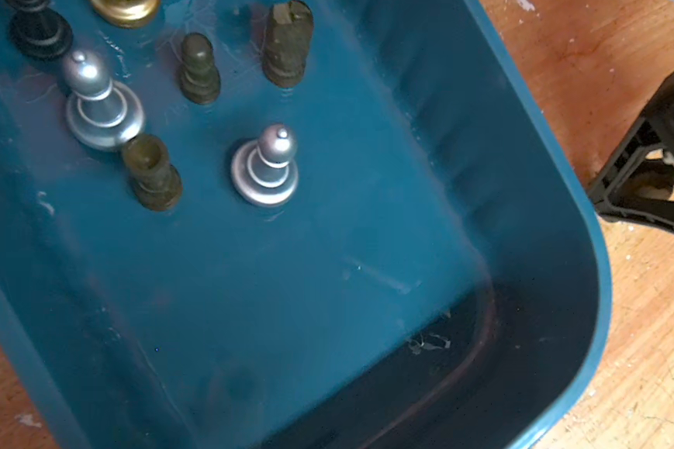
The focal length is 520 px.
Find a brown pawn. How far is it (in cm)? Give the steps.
Position in the image: (147, 157)
Edge pixels: (135, 137), (168, 209)
Size in the image = √((168 - 135)² + (209 - 137)²) = 79 px
Actual size ≈ 2.8 cm
Depth = focal length · actual size / size in the image = 520 · 2.8 / 79 = 18.4 cm
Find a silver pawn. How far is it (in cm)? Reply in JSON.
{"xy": [105, 112], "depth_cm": 17.9}
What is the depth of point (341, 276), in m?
0.213
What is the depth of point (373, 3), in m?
0.216
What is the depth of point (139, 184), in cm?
17.8
